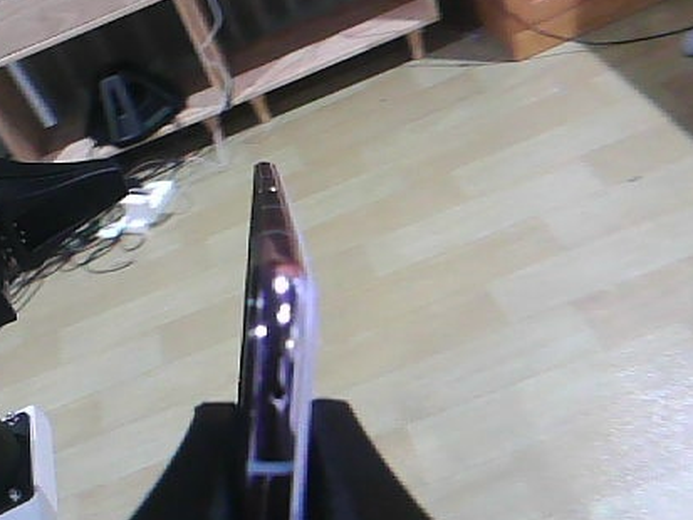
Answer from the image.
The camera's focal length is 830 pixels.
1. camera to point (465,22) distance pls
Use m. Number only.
2.34
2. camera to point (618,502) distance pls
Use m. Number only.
1.24
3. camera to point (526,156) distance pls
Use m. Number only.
1.85
